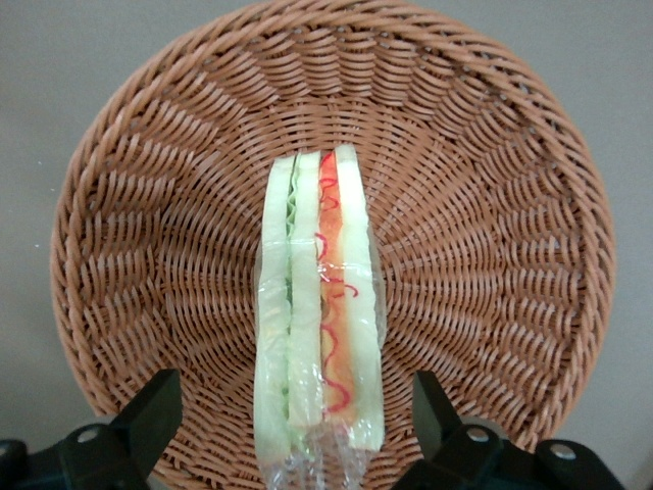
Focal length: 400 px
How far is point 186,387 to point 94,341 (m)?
roughly 0.064 m
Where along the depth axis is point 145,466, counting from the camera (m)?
roughly 0.120 m
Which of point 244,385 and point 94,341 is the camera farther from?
point 244,385
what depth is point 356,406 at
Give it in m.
roughly 0.144 m
